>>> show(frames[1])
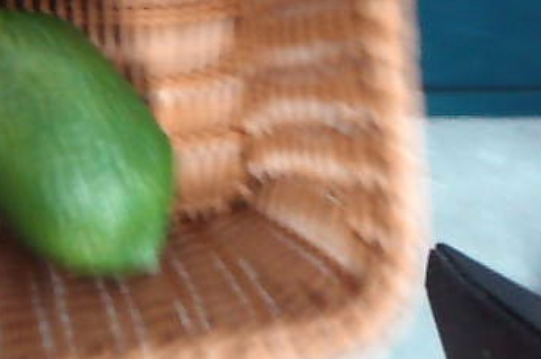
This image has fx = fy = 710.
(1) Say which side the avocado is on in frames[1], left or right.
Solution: left
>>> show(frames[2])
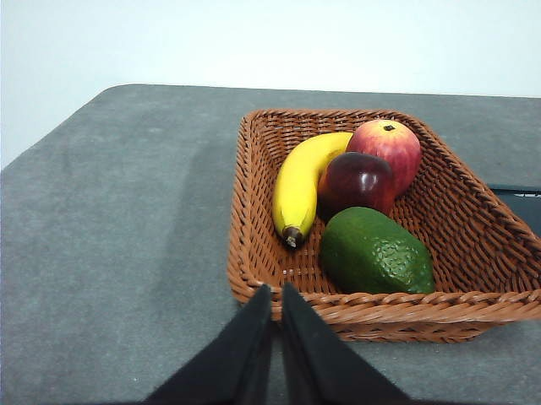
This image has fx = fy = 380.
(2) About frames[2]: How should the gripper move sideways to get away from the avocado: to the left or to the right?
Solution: left
